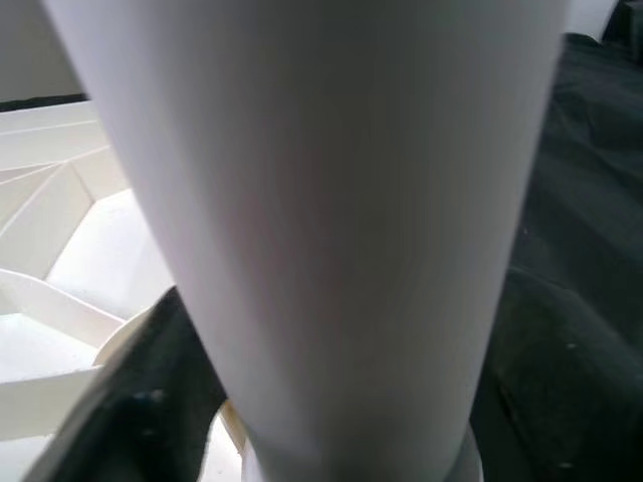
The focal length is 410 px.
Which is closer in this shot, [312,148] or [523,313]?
[312,148]

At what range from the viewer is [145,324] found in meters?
0.07

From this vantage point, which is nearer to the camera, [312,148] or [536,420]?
[312,148]

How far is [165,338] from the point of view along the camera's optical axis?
6.4cm

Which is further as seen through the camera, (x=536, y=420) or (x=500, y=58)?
(x=536, y=420)

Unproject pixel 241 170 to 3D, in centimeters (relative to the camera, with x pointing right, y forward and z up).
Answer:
(-0.8, 4.3, 0.7)

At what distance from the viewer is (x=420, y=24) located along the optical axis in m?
0.04

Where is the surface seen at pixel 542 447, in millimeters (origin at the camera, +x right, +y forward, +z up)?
(34, 62, -32)

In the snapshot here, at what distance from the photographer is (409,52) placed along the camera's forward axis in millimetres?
37

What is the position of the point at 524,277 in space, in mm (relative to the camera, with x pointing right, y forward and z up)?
(37, 74, -8)

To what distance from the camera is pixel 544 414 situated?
0.06 m

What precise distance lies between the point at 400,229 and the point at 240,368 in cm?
3.1

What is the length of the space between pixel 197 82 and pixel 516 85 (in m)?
0.03

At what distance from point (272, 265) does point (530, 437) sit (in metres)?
0.05

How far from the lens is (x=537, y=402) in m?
0.06

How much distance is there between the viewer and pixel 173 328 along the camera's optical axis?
66 mm

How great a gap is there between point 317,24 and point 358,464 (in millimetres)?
59

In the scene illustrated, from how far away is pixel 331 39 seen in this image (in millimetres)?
36

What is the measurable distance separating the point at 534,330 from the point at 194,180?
2.29 inches

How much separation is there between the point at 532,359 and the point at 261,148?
0.06m

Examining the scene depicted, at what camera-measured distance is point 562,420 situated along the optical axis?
0.06 m
